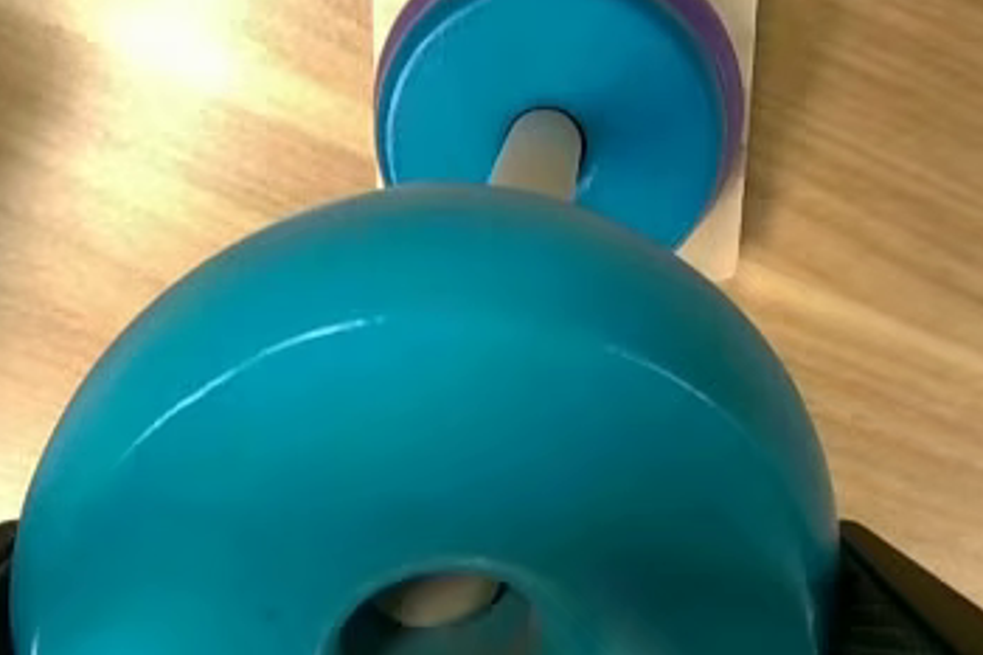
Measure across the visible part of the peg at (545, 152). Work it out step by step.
Actual size ≈ 1.3 cm
Edge pixels: (504, 143), (581, 160)
Size in pixels = √((581 - 504)² + (160 - 143)²) = 79 px
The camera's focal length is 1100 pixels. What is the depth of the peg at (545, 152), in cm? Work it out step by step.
Distance = focal length · actual size / size in pixels = 1100 · 1.3 / 79 = 18.1 cm
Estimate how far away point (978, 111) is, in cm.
25.0
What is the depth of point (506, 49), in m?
0.201
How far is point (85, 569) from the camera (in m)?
0.076
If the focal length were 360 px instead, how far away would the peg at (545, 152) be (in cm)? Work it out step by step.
Distance = focal length · actual size / size in pixels = 360 · 1.3 / 79 = 5.9 cm
